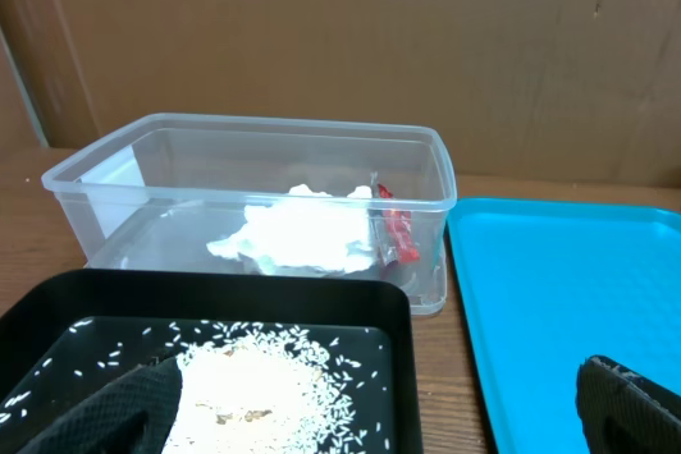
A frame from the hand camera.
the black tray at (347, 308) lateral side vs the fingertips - left
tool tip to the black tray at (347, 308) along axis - 0.192 m
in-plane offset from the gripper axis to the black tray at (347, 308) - left 0.026 m, down 0.129 m
